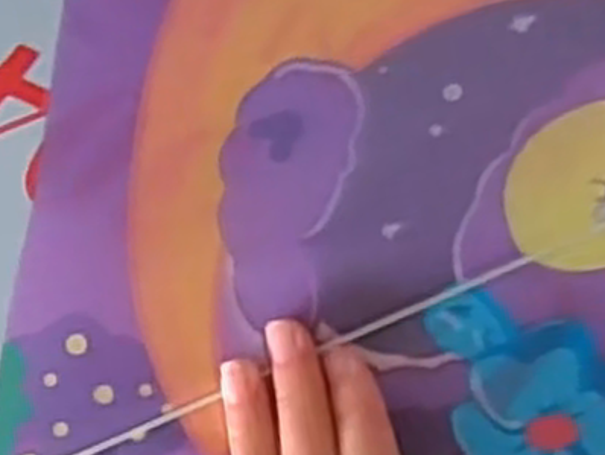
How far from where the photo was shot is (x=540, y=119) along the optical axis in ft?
1.186

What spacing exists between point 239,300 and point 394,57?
8.9 cm

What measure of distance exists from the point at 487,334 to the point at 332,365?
1.87 inches

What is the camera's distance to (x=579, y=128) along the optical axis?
14.20 inches

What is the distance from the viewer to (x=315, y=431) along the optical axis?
1.114 ft

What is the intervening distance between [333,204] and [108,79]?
81 mm

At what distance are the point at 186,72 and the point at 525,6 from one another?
105mm

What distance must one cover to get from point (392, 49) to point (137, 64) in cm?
7.9

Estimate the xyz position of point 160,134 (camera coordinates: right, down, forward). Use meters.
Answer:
(-0.044, -0.029, 0.368)

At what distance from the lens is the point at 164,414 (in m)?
0.359

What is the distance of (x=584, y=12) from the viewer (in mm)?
370

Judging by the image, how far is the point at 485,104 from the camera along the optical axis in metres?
0.364

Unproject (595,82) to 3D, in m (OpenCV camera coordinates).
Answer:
(0.086, -0.042, 0.363)

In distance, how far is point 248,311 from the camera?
0.357m

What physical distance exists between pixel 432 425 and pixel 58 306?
0.118 meters

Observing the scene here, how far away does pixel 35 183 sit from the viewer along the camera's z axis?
0.371 m

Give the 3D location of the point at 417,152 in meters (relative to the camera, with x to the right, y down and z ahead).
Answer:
(0.034, -0.022, 0.361)

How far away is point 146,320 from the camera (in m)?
0.356
